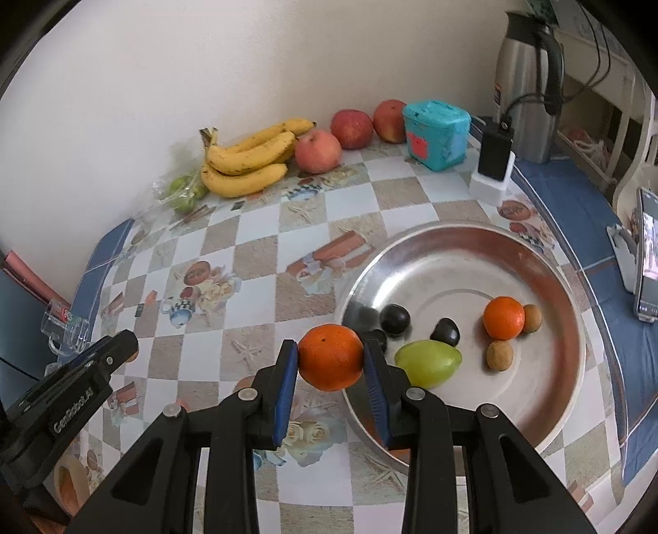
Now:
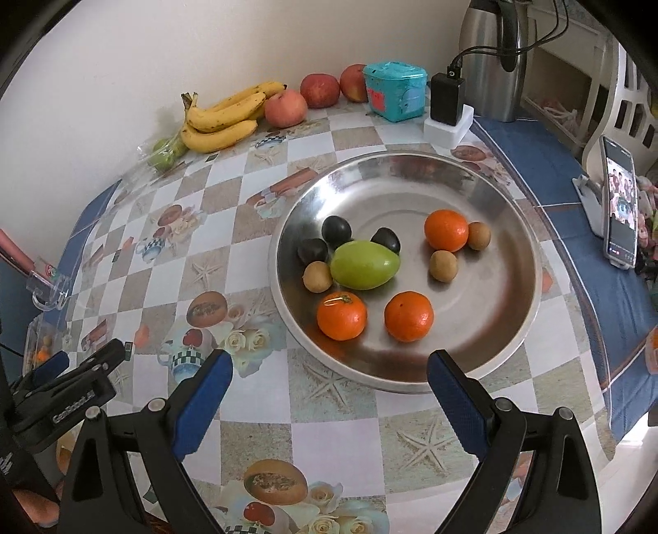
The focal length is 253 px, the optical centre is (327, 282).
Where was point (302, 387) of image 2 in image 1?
[364, 475]
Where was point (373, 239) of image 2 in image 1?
[435, 334]
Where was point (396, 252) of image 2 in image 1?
[455, 344]
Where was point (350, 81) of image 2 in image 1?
[385, 120]
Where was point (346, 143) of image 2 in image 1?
[390, 199]
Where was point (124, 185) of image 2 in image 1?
[140, 224]
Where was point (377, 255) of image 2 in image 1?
[443, 356]
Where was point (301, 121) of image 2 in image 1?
[335, 167]
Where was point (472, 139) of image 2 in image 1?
[515, 191]
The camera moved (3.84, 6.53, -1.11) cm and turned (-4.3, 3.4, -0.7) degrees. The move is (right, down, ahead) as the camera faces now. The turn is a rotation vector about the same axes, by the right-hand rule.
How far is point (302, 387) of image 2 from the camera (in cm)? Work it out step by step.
In image 1: (364, 475)
Lens distortion: too large to triangulate
Depth ≈ 18.6 cm
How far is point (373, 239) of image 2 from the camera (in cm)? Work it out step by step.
In image 1: (435, 334)
Lens distortion: too large to triangulate
Depth ≈ 21.3 cm
